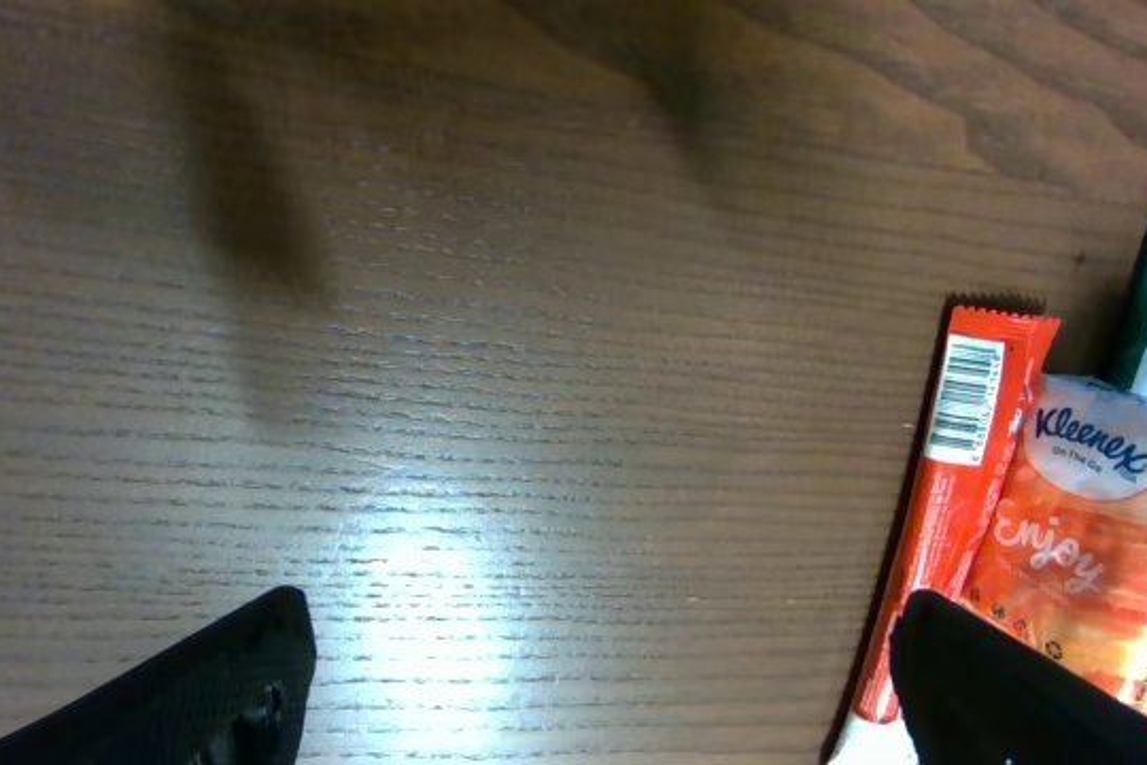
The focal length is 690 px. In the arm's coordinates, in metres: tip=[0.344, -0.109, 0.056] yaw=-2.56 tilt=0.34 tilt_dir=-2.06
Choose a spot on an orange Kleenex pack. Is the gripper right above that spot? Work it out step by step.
Orange Kleenex pack: pixel (1128, 523)
Spot straight below the gripper: (506, 449)
Error right in the image ≈ 0.145 m
Error up in the image ≈ -0.020 m
Image right, in the arm's axes = (cos(yaw), sin(yaw)) = (cos(-2.56), sin(-2.56)) = (-0.836, -0.549)
Image up, in the arm's axes = (-sin(yaw), cos(yaw)) = (0.549, -0.836)
Move = error right × image right + error up × image up = 0.145 × (-0.836, -0.549) + (-0.020) × (0.549, -0.836) = (-0.132, -0.063) m
Target = tip + move = (0.344, -0.109) + (-0.132, -0.063) = (0.212, -0.172) m
Distance to move = √((-0.132)² + (-0.063)²) = 0.146 m
Lined up (within 0.02 m)? 0.146 ≥ 0.02, so no
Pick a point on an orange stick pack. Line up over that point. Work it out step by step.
Orange stick pack: pixel (997, 347)
Spot straight below the gripper: (506, 449)
Error right in the image ≈ 0.127 m
Error up in the image ≈ 0.018 m
Image right, in the arm's axes = (cos(yaw), sin(yaw)) = (cos(-2.56), sin(-2.56)) = (-0.836, -0.549)
Image up, in the arm's axes = (-sin(yaw), cos(yaw)) = (0.549, -0.836)
Move = error right × image right + error up × image up = 0.127 × (-0.836, -0.549) + 0.018 × (0.549, -0.836) = (-0.096, -0.085) m
Target = tip + move = (0.344, -0.109) + (-0.096, -0.085) = (0.248, -0.194) m
Distance to move = √((-0.096)² + (-0.085)²) = 0.128 m
Lined up to begin with (within 0.02 m)? 0.128 ≥ 0.02, so no
